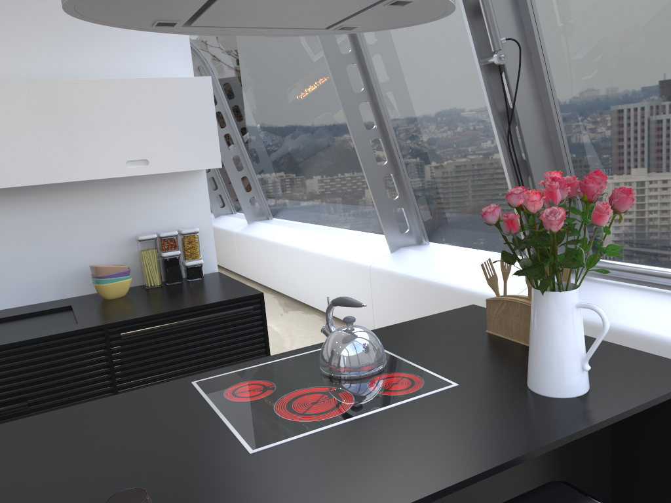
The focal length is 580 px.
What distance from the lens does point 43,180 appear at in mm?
2947

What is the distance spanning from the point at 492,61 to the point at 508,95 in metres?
0.43

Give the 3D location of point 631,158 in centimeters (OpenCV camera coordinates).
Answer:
(146, -46, 287)

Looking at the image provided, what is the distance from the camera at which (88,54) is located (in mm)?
3288

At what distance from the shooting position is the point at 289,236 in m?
6.45

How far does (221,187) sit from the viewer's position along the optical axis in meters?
9.14

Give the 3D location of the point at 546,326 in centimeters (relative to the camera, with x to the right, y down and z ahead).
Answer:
(56, 20, 153)

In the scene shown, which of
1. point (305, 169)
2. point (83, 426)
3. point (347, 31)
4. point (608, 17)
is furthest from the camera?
point (305, 169)

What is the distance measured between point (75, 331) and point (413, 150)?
2735 mm

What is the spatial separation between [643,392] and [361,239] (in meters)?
3.96

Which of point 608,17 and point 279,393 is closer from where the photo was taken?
point 279,393

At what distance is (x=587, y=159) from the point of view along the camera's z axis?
309 centimetres

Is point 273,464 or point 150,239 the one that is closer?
point 273,464

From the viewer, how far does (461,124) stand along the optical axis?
3.81 m

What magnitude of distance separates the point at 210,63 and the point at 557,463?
6551mm

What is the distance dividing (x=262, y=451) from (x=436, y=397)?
0.51 meters

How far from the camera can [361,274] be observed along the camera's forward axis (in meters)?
4.81

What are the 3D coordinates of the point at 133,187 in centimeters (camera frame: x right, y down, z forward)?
(-121, -38, 348)

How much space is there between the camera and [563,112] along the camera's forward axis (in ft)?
10.1

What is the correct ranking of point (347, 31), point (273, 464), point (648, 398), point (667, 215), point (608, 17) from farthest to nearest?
point (667, 215)
point (608, 17)
point (347, 31)
point (648, 398)
point (273, 464)

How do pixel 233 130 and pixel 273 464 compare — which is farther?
pixel 233 130

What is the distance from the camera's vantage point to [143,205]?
352 cm

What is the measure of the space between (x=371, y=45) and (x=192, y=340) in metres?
2.57
